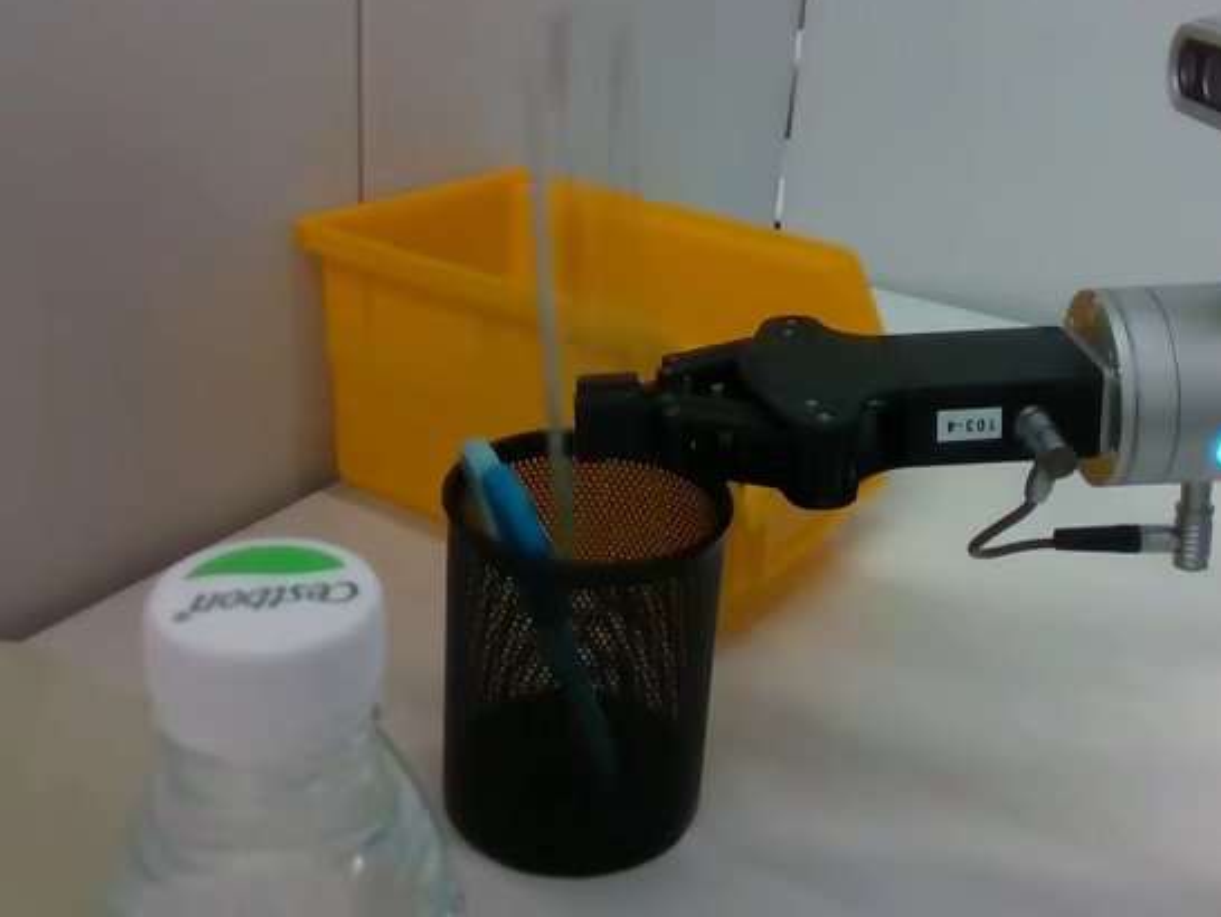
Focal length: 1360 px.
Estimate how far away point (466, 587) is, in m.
0.371
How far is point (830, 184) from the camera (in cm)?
93.2
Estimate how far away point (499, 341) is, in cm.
51.0
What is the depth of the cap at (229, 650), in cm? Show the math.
Physical size ≈ 3.1 cm
Opposite edges: (146, 650), (385, 650)
Apparent size = 385 - 146 = 239 px
Distance = focal length × physical size / apparent size = 1360 × 3.1 / 239 = 17.6 cm
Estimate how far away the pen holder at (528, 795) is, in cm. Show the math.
Physical size ≈ 7.5 cm
Opposite edges: (446, 668), (710, 668)
Apparent size = 710 - 446 = 264 px
Distance = focal length × physical size / apparent size = 1360 × 7.5 / 264 = 38.6 cm
